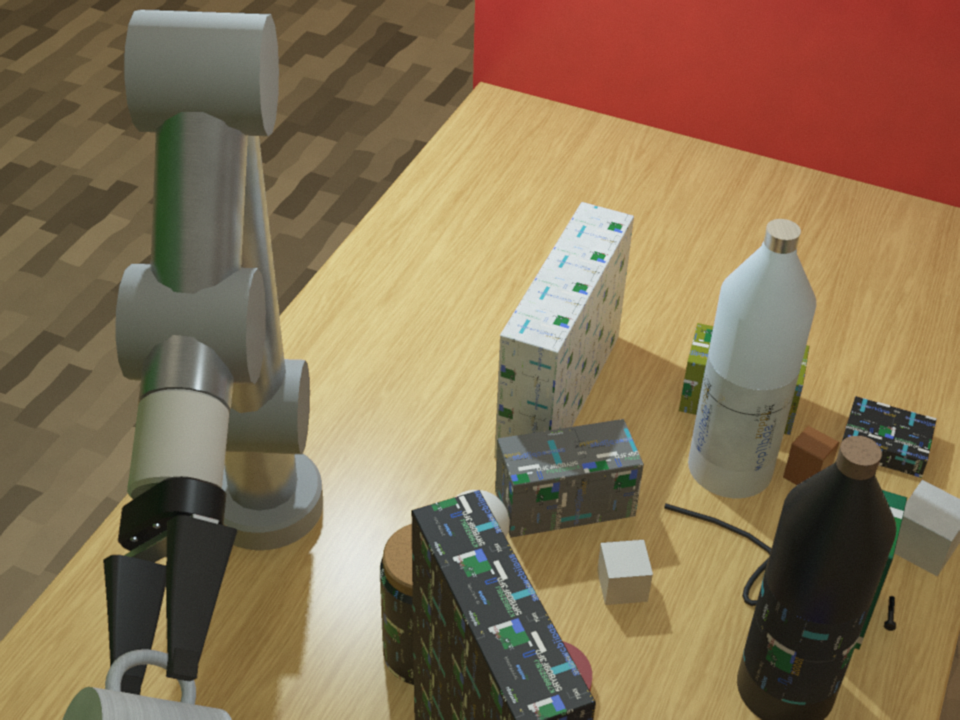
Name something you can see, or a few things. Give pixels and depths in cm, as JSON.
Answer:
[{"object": "bottle", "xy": [752, 367], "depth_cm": 125.7}]

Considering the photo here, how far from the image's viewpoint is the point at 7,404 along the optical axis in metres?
2.55

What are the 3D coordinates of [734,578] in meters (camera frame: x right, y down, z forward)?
(0.245, 0.210, 1.306)

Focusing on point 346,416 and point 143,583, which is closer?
point 143,583

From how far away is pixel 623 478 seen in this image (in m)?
1.31

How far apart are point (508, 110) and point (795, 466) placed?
2.433 feet

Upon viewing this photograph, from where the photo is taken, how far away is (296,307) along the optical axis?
62.13 inches

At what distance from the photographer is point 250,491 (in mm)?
1290

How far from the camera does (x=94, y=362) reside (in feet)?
8.66

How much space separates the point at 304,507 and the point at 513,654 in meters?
0.48

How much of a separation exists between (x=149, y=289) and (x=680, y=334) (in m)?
0.74

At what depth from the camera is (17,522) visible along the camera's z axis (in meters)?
2.35

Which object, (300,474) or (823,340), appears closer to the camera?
(300,474)

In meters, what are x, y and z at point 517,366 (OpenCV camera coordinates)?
(0.036, 0.006, 1.312)

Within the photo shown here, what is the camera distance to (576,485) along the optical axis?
130.3cm

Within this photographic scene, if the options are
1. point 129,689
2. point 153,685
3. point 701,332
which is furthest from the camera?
point 701,332

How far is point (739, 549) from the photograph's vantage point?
1.33 metres

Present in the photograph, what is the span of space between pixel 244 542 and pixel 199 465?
0.37m
